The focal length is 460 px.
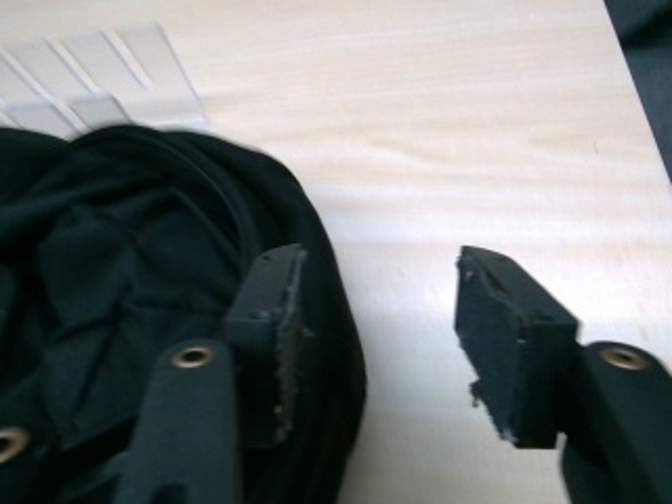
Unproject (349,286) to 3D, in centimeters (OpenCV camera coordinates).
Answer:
(0.6, 1.6, 21.6)

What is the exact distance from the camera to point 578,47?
0.911 ft

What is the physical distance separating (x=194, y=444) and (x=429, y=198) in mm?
201

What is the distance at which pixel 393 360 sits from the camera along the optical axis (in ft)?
0.630

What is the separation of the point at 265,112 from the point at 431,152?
11.8 centimetres

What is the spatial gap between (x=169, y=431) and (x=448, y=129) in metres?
0.241

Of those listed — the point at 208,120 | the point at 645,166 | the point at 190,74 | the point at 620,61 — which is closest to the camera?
the point at 645,166

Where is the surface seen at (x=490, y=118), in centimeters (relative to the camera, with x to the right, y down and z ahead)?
(8.8, -7.6, 25.9)

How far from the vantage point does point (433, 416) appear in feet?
0.579

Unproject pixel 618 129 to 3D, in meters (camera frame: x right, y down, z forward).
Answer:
(0.148, -0.065, 0.237)

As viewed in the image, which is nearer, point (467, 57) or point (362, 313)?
point (362, 313)

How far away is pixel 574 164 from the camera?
9.04 inches

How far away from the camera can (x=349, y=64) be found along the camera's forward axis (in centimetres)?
31.3

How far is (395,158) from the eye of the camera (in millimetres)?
256

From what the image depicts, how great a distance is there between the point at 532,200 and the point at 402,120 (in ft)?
0.302

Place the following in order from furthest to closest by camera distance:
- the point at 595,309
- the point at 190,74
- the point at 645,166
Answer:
the point at 190,74
the point at 645,166
the point at 595,309

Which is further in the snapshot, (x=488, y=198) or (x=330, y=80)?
(x=330, y=80)

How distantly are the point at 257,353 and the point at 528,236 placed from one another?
0.174 meters

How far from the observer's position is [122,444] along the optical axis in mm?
63

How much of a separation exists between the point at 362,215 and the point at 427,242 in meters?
0.038

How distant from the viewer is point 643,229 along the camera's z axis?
202mm

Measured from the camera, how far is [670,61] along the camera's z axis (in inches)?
45.55
